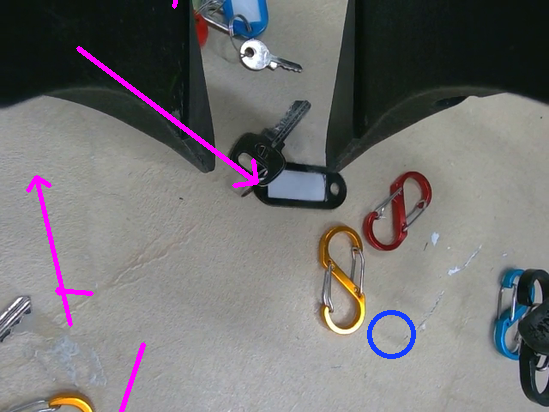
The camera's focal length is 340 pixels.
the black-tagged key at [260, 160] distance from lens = 15.9 cm
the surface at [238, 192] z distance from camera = 15.6 cm
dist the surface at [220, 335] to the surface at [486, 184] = 17.9 cm
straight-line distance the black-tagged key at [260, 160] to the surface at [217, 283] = 5.9 cm
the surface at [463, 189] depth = 19.8 cm
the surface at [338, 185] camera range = 17.2 cm
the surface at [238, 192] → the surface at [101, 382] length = 9.5 cm
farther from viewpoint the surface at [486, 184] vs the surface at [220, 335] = The surface at [486, 184]
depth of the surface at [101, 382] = 12.9 cm
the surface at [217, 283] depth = 14.8 cm
